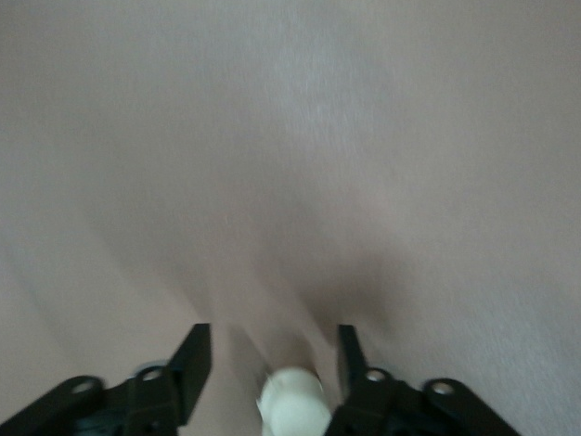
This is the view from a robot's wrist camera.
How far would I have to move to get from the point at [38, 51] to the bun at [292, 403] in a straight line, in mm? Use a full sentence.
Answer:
Going straight from the point at [38, 51] to the bun at [292, 403] covers 229 mm.
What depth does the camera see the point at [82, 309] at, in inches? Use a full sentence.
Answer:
The depth of the point at [82, 309] is 7.9 in.
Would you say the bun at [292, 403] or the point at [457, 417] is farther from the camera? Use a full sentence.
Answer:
Of the bun at [292, 403] and the point at [457, 417], the one farther from the camera is the bun at [292, 403].
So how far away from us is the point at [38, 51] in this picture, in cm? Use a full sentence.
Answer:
Looking through the camera, the point at [38, 51] is about 20.0 cm away.
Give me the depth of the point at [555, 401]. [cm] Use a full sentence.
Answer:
Seen from the camera, the point at [555, 401] lies at a depth of 14.4 cm.
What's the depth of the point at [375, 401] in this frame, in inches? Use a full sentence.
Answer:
The camera is separated from the point at [375, 401] by 3.9 in.
